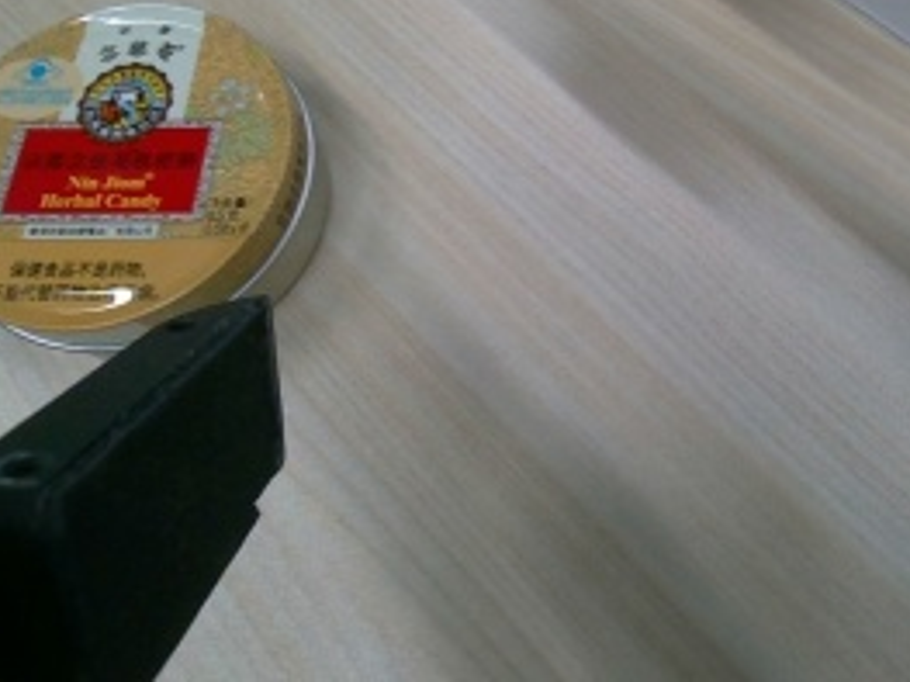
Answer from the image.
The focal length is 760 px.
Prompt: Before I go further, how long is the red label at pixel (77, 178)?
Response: 3.6 cm

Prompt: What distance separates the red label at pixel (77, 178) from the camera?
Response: 13.8 cm

